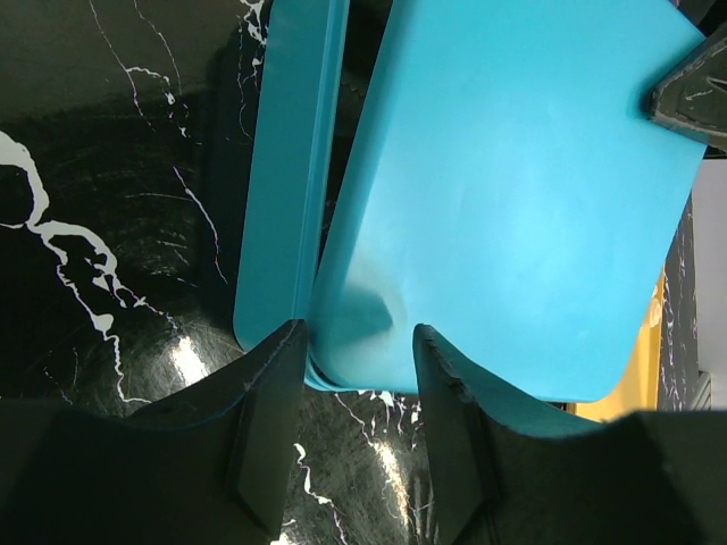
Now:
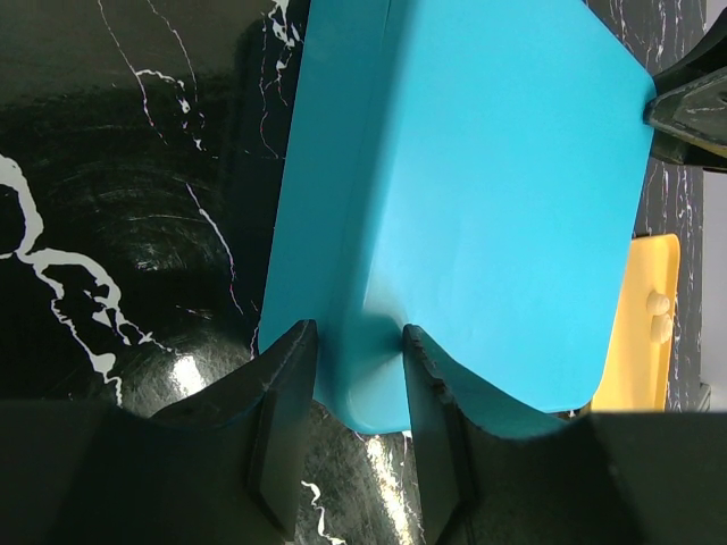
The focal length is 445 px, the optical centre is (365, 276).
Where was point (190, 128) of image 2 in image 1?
[175, 118]
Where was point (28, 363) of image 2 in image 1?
[38, 320]
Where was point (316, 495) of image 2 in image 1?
[301, 455]
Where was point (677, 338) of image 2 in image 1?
[670, 324]
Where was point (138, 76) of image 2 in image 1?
[128, 73]
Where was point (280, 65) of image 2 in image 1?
[255, 61]
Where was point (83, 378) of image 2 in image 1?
[85, 335]
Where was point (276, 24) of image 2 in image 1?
[251, 25]
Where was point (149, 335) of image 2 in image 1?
[143, 299]
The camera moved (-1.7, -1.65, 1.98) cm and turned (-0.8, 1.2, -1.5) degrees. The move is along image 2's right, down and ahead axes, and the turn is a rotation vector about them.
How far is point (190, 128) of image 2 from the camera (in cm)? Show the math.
In image 1: (175, 118)
Lens distortion: small
Without the rotation = (175, 118) rotated by (0.8, -1.2, 1.5) degrees = (167, 104)
Disparity in y = 104 - 128 = -24 px
Pixels from centre = 104 - 276 = -172 px
Depth = (focal length * move down - pixels from centre * move ahead) / disparity = (445 * (-1.65) - (-172) * 1.98) / (-24) = (-734.25 - (-340.56)) / (-24) = -393.69 / (-24) = 16.4 cm
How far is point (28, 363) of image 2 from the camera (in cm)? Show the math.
In image 1: (38, 320)
Lens distortion: small
Without the rotation = (38, 320) rotated by (0.8, -1.2, 1.5) degrees = (23, 306)
Disparity in y = 306 - 363 = -57 px
Pixels from centre = 306 - 276 = 30 px
Depth = (focal length * move down - pixels from centre * move ahead) / disparity = (445 * (-1.65) - 30 * 1.98) / (-57) = (-734.25 - 59.4) / (-57) = -793.65 / (-57) = 13.9 cm
